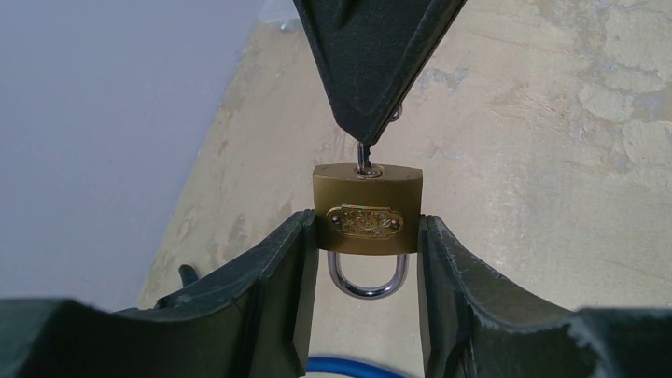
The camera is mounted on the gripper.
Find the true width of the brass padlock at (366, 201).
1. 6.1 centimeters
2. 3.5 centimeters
2.
